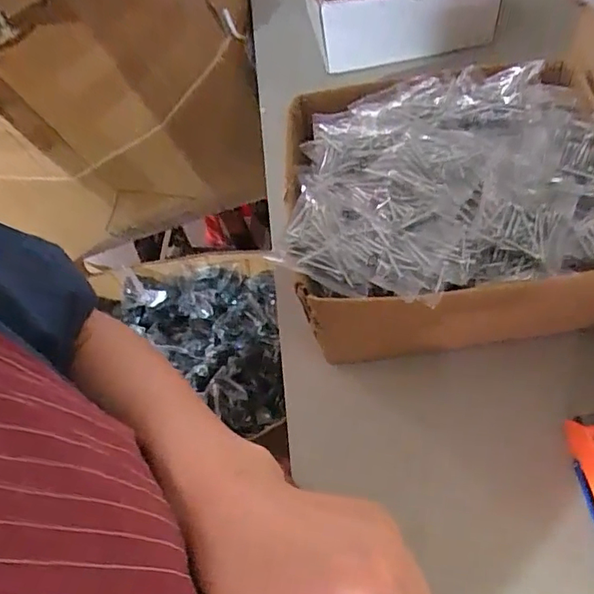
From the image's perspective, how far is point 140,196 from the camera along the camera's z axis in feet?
3.106

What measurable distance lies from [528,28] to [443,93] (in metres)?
0.376

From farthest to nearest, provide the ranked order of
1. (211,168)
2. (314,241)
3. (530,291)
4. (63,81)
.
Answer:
(211,168) → (63,81) → (314,241) → (530,291)

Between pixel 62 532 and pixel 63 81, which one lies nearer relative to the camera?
pixel 62 532

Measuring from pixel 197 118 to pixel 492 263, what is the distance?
593 mm

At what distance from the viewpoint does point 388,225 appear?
44.3cm

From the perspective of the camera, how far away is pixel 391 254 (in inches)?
16.68

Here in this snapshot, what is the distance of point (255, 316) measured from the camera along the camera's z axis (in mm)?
1170

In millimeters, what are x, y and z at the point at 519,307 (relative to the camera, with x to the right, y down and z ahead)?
(199, 10, 420)

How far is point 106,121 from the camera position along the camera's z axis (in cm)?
79.4

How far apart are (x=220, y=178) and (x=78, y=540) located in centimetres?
82.3

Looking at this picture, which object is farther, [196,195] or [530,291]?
[196,195]

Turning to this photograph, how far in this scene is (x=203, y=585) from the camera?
181mm

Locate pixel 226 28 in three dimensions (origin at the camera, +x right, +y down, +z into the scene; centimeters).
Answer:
(-8.7, -37.5, 85.2)

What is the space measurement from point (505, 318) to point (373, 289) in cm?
13.3

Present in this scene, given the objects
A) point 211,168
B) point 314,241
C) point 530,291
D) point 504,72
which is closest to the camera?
point 530,291

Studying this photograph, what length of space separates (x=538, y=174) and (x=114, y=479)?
1.356ft

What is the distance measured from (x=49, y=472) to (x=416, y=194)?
360 mm

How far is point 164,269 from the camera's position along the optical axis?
1.224 m

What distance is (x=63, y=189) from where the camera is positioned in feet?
2.965

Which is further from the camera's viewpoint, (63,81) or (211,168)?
(211,168)

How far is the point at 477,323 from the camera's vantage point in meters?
0.456

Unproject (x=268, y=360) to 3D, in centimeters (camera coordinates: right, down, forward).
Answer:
(-5.6, 15.4, 115.6)
